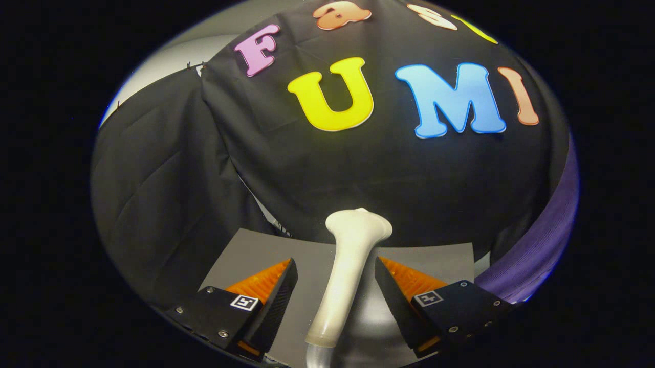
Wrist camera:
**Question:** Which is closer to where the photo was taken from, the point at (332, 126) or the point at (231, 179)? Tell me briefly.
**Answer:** That would be the point at (332, 126).

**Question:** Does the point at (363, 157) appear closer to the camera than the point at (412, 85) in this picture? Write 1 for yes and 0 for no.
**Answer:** 0

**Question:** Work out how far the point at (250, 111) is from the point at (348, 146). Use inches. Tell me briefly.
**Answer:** I get 21.5 inches.

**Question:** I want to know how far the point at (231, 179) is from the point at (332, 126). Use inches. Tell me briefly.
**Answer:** About 25.9 inches.

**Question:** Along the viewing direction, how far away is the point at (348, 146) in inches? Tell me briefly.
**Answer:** It's about 24.8 inches away.

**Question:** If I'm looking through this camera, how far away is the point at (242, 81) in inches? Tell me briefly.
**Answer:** 22.2 inches from the camera.

